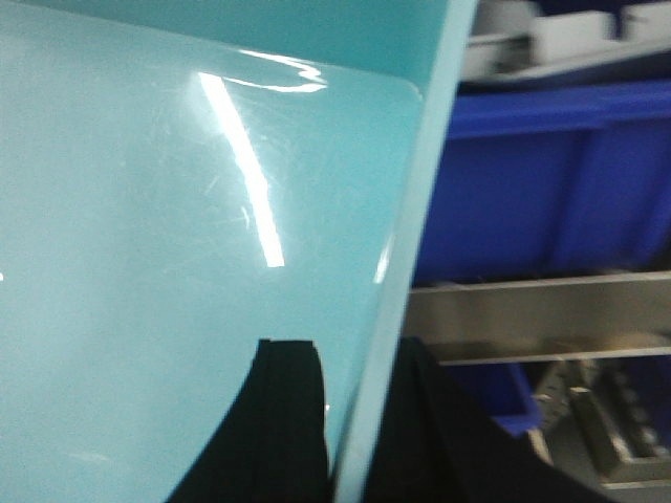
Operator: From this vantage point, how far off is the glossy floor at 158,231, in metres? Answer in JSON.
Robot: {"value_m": 0.189}
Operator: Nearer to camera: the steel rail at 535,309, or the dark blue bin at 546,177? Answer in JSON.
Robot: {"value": "dark blue bin"}
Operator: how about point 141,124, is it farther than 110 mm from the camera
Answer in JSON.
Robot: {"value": true}
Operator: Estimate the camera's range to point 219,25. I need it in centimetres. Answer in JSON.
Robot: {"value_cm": 19.6}
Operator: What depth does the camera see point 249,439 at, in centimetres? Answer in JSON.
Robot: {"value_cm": 7.4}
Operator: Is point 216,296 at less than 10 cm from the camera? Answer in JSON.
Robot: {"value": false}
